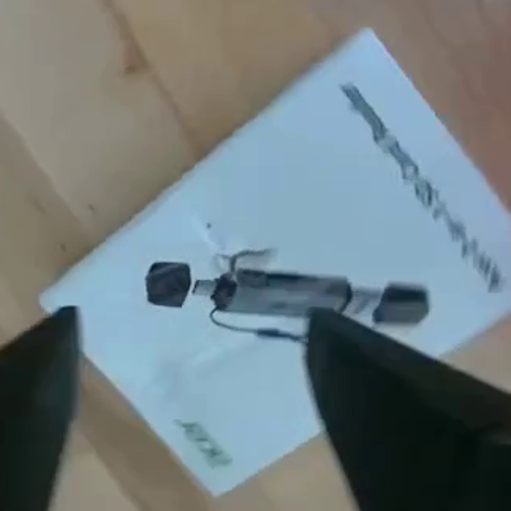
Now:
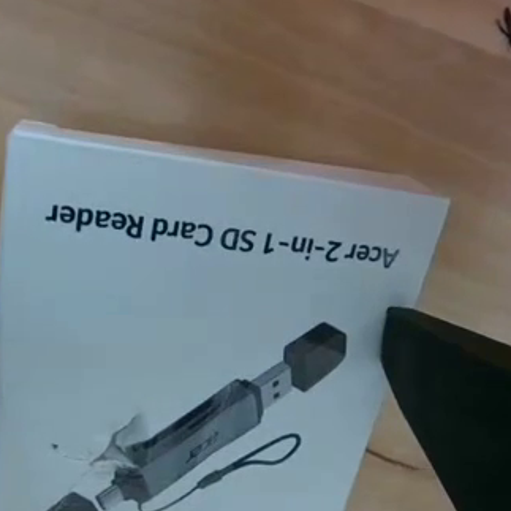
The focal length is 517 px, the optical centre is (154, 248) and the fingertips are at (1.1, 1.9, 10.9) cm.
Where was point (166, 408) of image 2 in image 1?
[293, 261]
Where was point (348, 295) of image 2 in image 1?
[454, 288]
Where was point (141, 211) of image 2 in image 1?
[391, 127]
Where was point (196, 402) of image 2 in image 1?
[312, 272]
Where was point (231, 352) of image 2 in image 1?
[361, 261]
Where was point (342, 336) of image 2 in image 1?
[423, 312]
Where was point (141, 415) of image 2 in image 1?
[274, 251]
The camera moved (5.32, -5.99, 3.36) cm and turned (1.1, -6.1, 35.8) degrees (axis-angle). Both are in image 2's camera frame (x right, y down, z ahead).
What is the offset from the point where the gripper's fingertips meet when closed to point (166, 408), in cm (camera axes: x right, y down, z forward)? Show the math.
Same point in image 1: (293, 261)
Lens distortion: small
With the camera's turn undone = (293, 261) rotated by (-1.1, 6.1, -35.8) degrees = (334, 167)
Disparity in y = 167 - 408 = -241 px
Pixels from centre = 167 - 248 = -81 px
Depth = (focal length * move down - pixels from centre * move ahead) / disparity = (517 * (-5.99) - (-81) * 3.36) / (-241) = (-3096.83 - (-272.16)) / (-241) = -2824.67 / (-241) = 11.7 cm
Right of the camera = (x - centre x) * depth / focal length = (166 - 154) * 11.7 / 517 = 0.3 cm
Down from the camera = (y - centre y) * depth / focal length = (408 - 248) * 11.7 / 517 = 3.6 cm
Offset = (right, down, depth) - fingertips = (0.3, 3.6, 11.7) - (1.1, 1.9, 10.9) = (-0.8, 1.7, 0.8) cm
Between the fingers? no
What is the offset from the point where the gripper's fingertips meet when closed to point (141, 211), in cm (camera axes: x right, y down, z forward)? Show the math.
Same point in image 1: (391, 127)
Lens distortion: small
With the camera's turn undone = (391, 127) rotated by (-1.1, 6.1, -35.8) degrees = (336, -5)
Disparity in y = -5 - 211 = -216 px
Pixels from centre = -5 - 248 = -253 px
Depth = (focal length * move down - pixels from centre * move ahead) / disparity = (517 * (-5.99) - (-253) * 3.36) / (-216) = (-3096.83 - (-850.08)) / (-216) = -2246.75 / (-216) = 10.4 cm
Right of the camera = (x - centre x) * depth / focal length = (141 - 154) * 10.4 / 517 = -0.3 cm
Down from the camera = (y - centre y) * depth / focal length = (211 - 248) * 10.4 / 517 = -0.7 cm
Offset = (right, down, depth) - fingertips = (-0.3, -0.7, 10.4) - (1.1, 1.9, 10.9) = (-1.4, -2.6, -0.5) cm
Between the fingers? no
